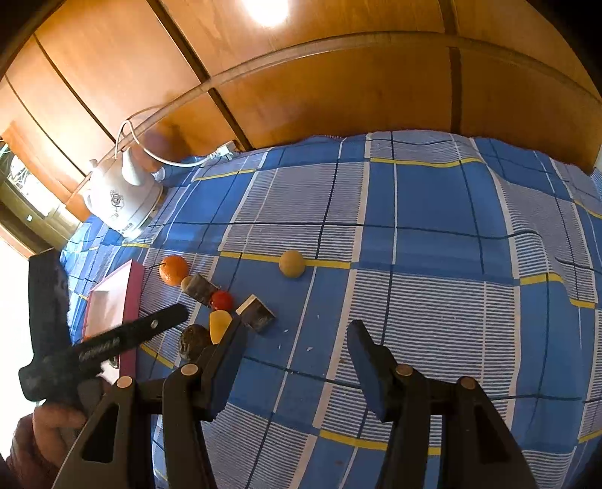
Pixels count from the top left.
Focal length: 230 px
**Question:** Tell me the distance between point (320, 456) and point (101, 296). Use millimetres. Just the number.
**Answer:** 494

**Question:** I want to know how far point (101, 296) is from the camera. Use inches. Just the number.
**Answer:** 14.2

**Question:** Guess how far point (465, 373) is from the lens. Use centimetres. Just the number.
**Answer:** 13.6

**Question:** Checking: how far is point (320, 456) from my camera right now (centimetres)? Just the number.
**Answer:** 14.2

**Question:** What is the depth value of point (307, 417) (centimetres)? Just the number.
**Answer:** 16.5

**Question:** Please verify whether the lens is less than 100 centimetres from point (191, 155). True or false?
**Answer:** true

